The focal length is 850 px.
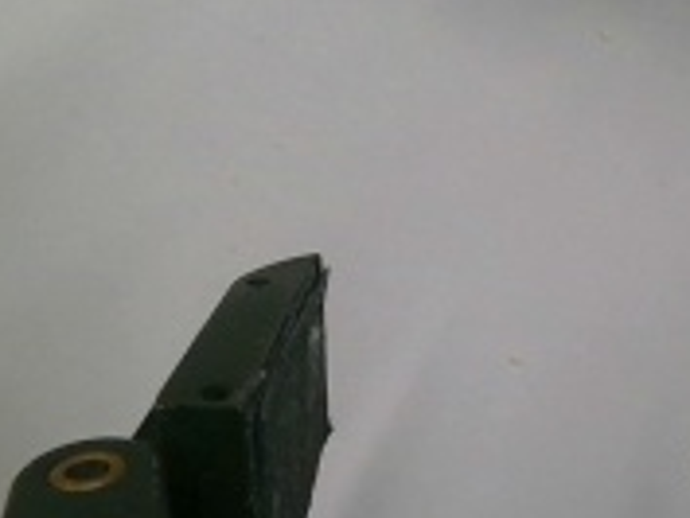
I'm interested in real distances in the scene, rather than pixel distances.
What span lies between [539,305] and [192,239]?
0.080 m

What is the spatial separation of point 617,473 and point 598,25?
136 mm

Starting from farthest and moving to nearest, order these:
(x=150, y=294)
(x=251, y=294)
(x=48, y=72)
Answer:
(x=48, y=72), (x=150, y=294), (x=251, y=294)

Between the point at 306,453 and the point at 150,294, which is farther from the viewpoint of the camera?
the point at 150,294

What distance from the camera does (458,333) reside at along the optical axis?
0.622 ft

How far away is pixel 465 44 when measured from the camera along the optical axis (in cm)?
23.4

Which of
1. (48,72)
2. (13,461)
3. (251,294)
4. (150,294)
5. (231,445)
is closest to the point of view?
(231,445)

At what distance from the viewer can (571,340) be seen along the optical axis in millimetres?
193

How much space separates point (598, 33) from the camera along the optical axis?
0.246 m

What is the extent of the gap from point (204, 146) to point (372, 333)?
5.9 centimetres

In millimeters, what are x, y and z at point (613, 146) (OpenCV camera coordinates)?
(73, -31, 225)

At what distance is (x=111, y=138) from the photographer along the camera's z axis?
0.199 m

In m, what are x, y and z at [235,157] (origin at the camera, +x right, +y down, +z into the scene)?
(-0.025, -0.023, 0.203)

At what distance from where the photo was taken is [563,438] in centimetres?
18.0

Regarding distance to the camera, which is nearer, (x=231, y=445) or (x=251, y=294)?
(x=231, y=445)

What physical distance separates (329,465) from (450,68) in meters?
0.114

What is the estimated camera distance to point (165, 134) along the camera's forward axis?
0.203 metres

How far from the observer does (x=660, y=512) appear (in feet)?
0.575

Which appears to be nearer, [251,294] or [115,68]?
[251,294]

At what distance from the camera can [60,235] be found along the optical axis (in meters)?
0.185

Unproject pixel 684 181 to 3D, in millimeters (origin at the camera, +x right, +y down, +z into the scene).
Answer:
(93, -21, 224)

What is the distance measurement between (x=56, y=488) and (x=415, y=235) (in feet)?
0.456
